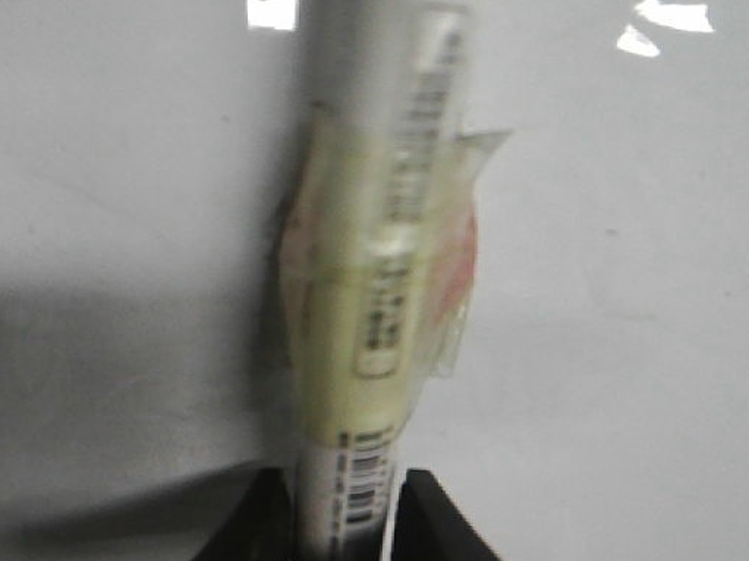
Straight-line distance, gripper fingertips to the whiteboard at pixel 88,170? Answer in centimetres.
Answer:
around 6.6 cm
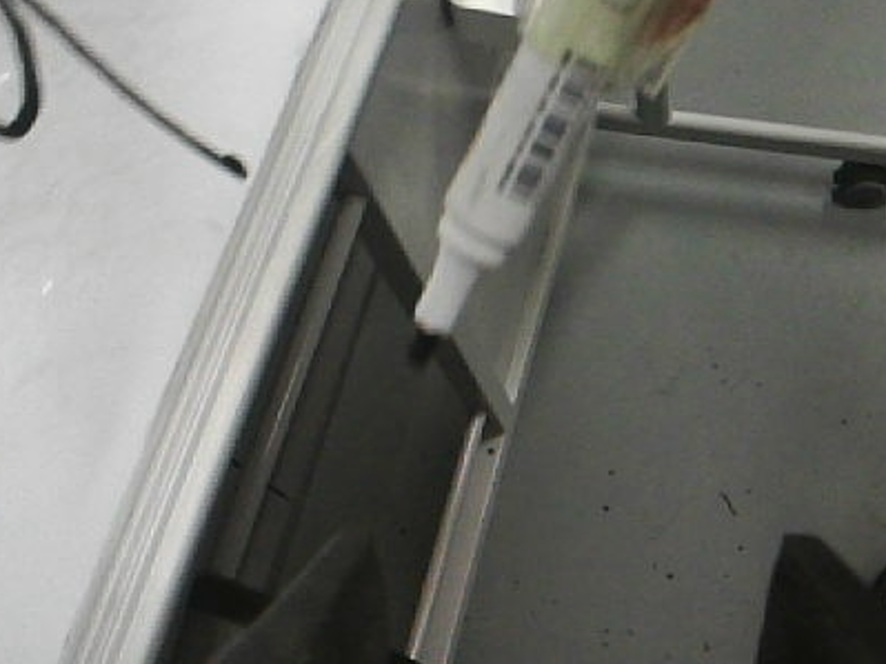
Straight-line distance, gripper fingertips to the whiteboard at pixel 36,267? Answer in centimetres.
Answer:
around 18.8 cm
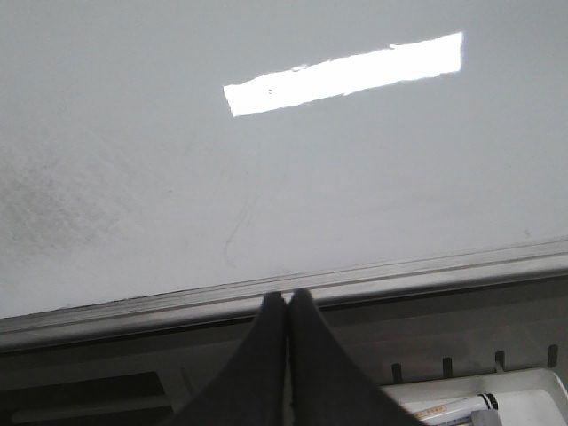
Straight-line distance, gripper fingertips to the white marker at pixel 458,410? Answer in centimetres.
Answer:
around 28.7 cm
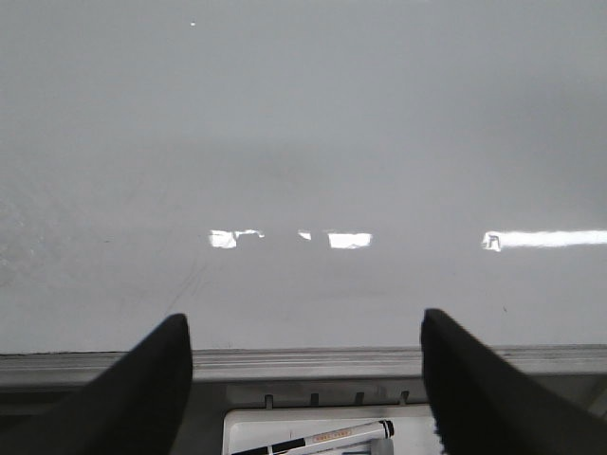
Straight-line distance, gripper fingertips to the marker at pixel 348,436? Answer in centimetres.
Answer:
around 33.5 cm
